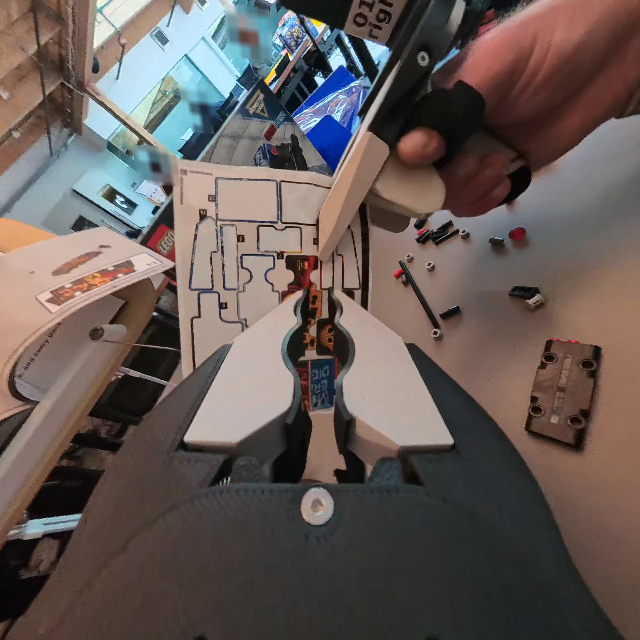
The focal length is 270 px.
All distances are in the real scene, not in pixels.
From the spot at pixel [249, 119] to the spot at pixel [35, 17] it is 625.6 cm.
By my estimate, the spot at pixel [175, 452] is 6.2 cm from the camera.
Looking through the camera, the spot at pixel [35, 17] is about 359.9 cm away.
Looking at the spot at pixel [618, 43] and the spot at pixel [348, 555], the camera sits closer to the spot at pixel [348, 555].
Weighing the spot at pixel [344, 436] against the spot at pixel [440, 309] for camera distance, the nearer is the spot at pixel [344, 436].
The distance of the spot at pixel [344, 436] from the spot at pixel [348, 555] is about 3.1 cm.
